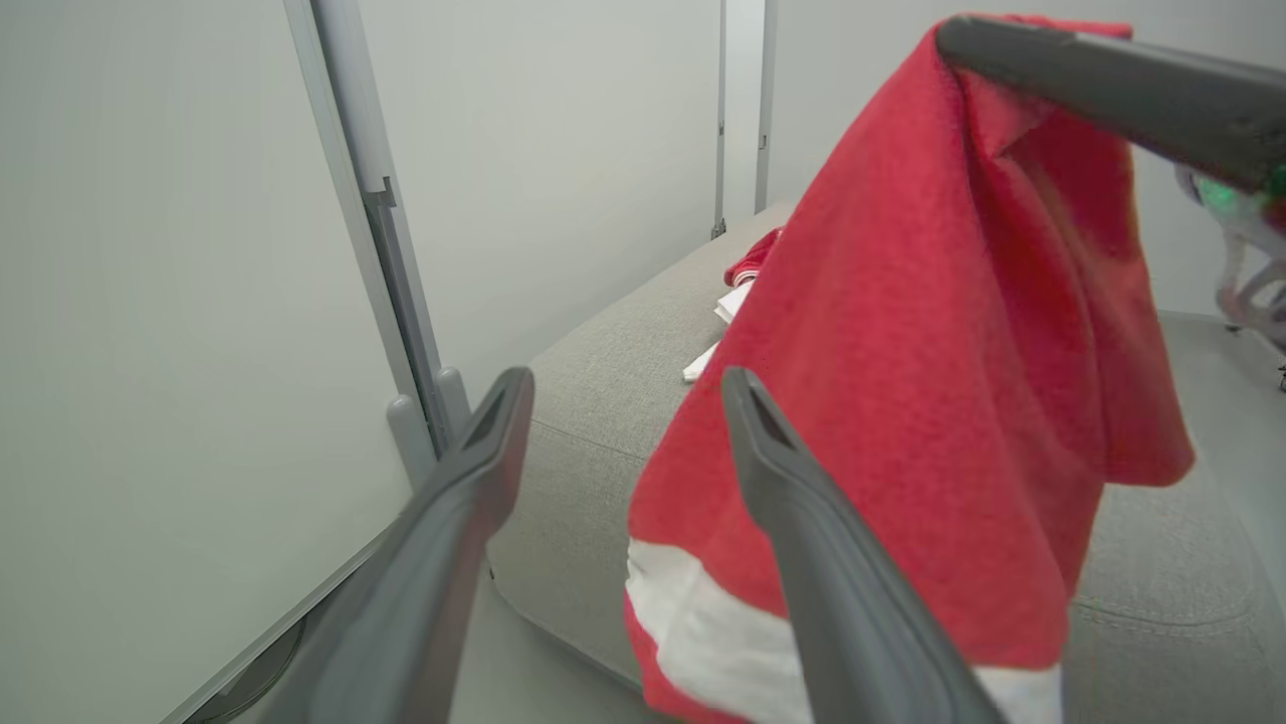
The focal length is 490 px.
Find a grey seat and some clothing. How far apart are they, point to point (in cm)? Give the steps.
Grey seat: pixel (1176, 647), depth ≈ 22.1 cm
Clothing: pixel (944, 333), depth ≈ 12.7 cm
Offset in the image plane ≈ 23.4 cm
Depth offset = 22.1 - 12.7 = 9.4 cm
Distance = √(offset in the image plane² + depth offset²) = √(23.4² + 9.4²) = 25.2 cm
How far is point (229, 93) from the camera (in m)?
0.411
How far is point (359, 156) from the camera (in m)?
0.537
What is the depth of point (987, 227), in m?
0.141
